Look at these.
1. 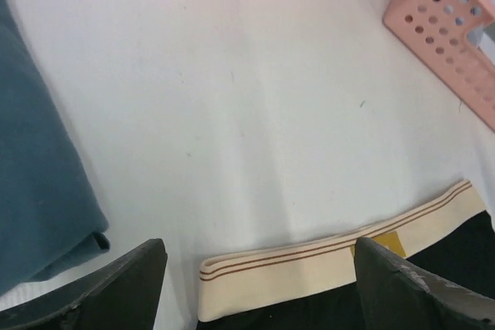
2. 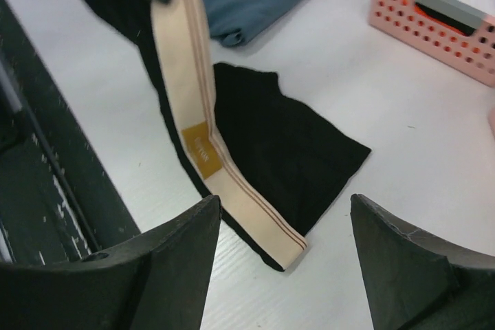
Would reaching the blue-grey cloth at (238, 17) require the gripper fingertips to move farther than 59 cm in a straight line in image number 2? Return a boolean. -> False
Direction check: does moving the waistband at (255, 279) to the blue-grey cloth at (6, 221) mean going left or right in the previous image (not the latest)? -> Left
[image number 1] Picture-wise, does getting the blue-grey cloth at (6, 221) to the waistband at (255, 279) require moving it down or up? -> Down
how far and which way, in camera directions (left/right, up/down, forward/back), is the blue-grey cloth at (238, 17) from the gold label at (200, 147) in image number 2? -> Right: 2 cm, up: 18 cm and forward: 12 cm
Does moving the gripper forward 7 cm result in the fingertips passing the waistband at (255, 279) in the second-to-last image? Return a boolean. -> True
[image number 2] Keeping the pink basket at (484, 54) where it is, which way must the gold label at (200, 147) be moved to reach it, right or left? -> Right
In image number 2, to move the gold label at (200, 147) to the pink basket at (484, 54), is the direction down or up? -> Up
